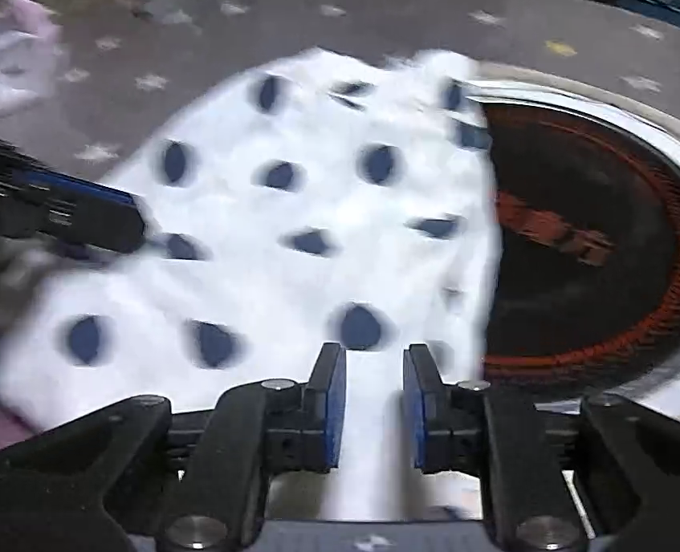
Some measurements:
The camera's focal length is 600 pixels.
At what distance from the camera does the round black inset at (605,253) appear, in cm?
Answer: 26.5
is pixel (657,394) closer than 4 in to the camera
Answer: no
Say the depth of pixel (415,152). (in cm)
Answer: 27.4
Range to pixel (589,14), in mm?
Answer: 477
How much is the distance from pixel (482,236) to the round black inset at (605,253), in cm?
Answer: 6.6
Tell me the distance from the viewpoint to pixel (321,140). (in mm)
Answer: 284
